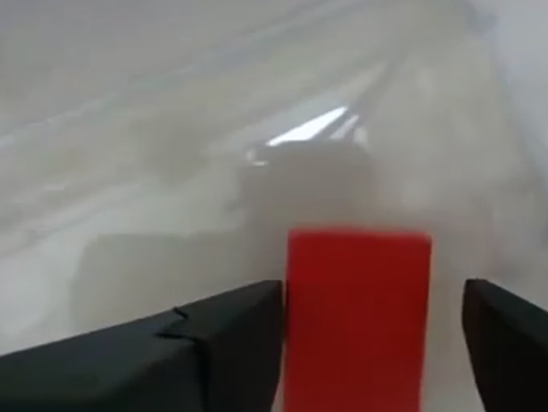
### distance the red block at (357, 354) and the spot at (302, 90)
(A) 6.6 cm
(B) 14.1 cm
(A) 6.6 cm

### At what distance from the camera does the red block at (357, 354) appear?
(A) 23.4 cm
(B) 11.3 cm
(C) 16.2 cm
(B) 11.3 cm

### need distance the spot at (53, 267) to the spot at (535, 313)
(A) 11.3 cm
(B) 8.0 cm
(A) 11.3 cm

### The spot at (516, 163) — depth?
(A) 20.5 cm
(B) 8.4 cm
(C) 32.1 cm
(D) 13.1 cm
(D) 13.1 cm

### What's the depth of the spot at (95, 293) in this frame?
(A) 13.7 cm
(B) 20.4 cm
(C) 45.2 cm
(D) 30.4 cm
(A) 13.7 cm

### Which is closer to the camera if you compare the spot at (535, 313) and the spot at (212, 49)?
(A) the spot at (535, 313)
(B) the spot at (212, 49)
(A) the spot at (535, 313)

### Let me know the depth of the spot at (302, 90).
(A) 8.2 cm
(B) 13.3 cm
(B) 13.3 cm

